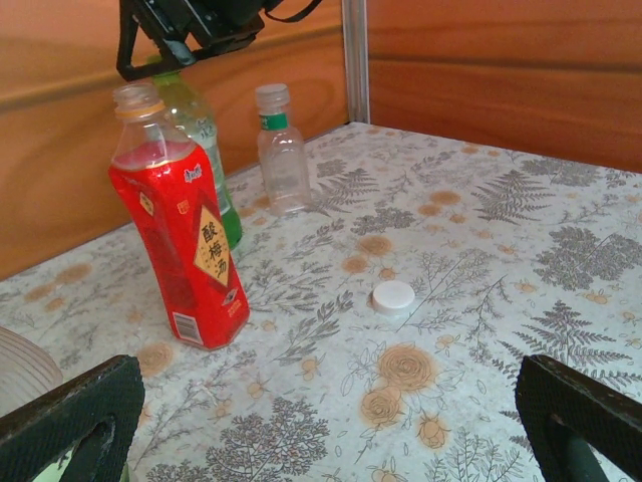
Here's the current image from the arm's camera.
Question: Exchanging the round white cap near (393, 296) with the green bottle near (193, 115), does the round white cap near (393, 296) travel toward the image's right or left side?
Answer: left

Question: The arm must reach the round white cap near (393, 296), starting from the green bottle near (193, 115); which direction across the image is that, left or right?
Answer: right

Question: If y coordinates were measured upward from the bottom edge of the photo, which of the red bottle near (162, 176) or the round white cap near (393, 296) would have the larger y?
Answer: the red bottle

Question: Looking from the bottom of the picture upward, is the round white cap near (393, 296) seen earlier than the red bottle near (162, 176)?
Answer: yes

